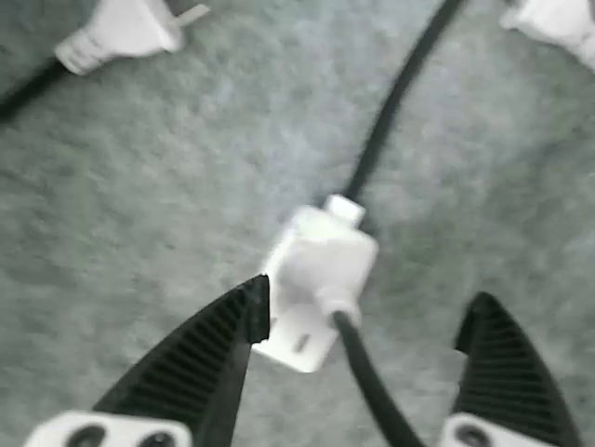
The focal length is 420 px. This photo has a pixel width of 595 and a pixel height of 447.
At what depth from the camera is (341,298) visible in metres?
0.12

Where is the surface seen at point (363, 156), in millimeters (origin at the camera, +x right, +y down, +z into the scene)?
(20, -23, 146)

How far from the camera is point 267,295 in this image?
0.389 feet

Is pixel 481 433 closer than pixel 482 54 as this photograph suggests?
Yes

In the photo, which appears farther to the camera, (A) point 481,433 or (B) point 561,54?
(B) point 561,54

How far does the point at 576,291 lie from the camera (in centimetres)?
15.1

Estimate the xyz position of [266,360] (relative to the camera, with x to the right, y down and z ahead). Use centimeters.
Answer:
(-1.5, 5.1, 15.6)

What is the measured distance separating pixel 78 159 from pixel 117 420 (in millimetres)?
106

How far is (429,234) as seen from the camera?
14.9 cm

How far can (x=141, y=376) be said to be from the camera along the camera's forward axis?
84 mm

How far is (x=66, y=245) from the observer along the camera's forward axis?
0.15 metres

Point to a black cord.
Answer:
[393, 101]

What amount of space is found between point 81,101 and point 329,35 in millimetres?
88

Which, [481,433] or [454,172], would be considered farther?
[454,172]

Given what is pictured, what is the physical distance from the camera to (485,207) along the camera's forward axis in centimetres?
14.8

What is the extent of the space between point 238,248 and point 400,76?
0.08 metres

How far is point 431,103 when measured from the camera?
0.14 m

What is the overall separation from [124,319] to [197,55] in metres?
0.10
